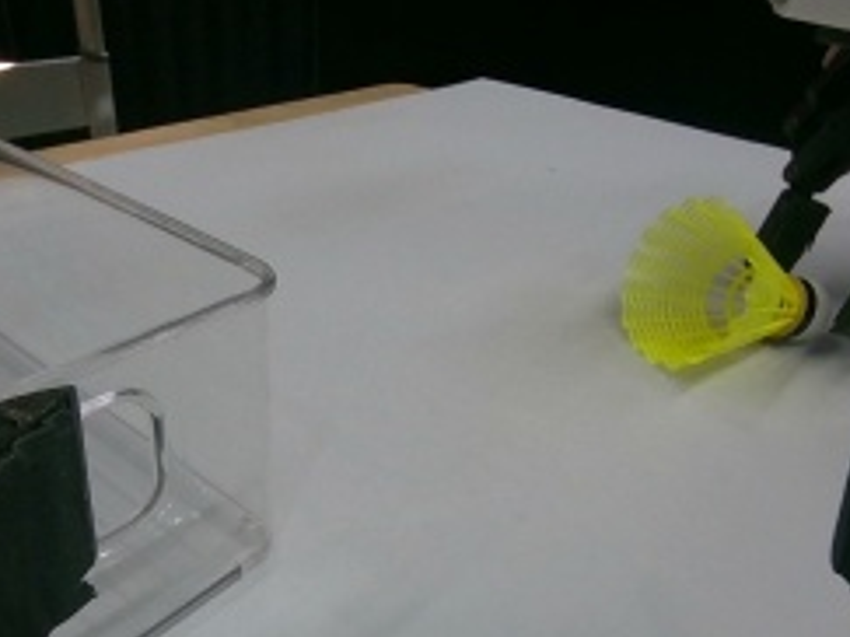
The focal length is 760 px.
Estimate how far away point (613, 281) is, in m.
0.357
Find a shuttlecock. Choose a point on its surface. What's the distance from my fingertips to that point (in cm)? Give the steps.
Where the fingertips would meet: pixel (456, 443), depth ≈ 11.4 cm
Shuttlecock: pixel (715, 299), depth ≈ 29.4 cm
Ahead = object depth - fingertip depth = 29.4 - 11.4 = 18.0 cm
Right of the fingertips ≈ 11.6 cm
Down from the fingertips ≈ -4.4 cm
Total distance = √(ahead² + right² + down²) = √(18.0² + 11.6² + (-4.4)²) = 21.9 cm
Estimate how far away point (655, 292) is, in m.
0.295
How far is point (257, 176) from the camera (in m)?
0.441
